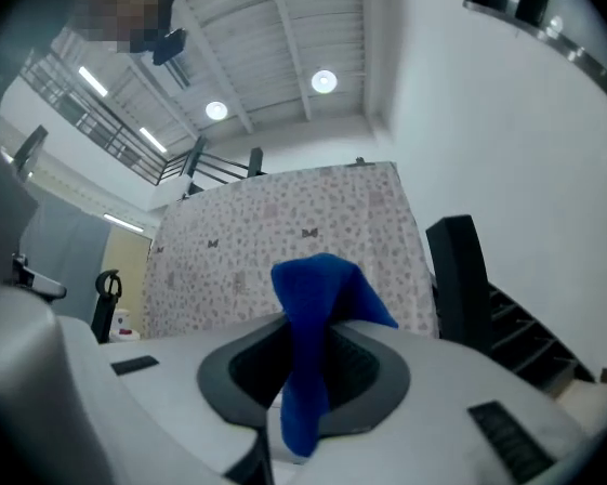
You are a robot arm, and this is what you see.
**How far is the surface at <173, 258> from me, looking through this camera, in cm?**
94.5 cm

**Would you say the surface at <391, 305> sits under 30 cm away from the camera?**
no

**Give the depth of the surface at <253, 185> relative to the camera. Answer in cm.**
95.5 cm

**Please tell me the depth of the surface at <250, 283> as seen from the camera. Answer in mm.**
785 mm

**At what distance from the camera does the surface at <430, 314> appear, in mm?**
593 mm

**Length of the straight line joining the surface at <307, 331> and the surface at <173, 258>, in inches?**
48.4 in

